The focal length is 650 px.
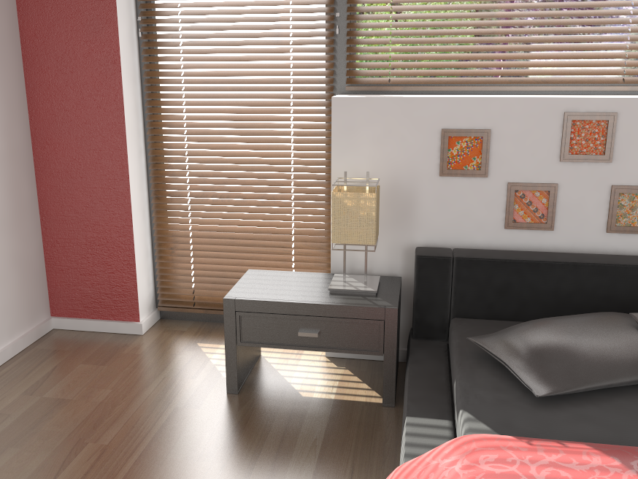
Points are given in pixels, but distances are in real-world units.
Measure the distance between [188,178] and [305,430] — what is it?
1.46 m

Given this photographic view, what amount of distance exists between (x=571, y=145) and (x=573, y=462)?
1.44 meters

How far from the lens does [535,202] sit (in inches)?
108

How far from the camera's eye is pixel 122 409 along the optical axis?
8.46 ft

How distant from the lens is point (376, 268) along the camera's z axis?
2.93 m

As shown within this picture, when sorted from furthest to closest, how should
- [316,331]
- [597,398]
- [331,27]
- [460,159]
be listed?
[331,27]
[460,159]
[316,331]
[597,398]

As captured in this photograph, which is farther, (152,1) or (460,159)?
(152,1)

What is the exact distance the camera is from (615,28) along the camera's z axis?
9.18ft

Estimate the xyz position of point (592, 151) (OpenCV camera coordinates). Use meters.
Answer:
(1.11, -0.36, 2.66)

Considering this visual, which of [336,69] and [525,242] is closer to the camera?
[525,242]

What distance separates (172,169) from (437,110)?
1.36m

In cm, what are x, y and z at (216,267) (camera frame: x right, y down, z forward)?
(-53, 15, 336)

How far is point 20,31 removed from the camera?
9.90ft

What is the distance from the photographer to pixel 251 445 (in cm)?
233

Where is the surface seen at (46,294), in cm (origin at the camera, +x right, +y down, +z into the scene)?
(-142, 29, 333)

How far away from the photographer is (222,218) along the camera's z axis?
3.27 metres

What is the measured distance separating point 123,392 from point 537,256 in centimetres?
181

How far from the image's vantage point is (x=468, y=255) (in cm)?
269

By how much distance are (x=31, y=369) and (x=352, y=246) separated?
5.12ft

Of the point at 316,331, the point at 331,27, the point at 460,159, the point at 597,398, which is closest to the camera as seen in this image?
the point at 597,398

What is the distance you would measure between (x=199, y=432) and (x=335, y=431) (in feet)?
1.67

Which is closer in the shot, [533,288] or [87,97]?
[533,288]

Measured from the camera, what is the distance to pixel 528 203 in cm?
275
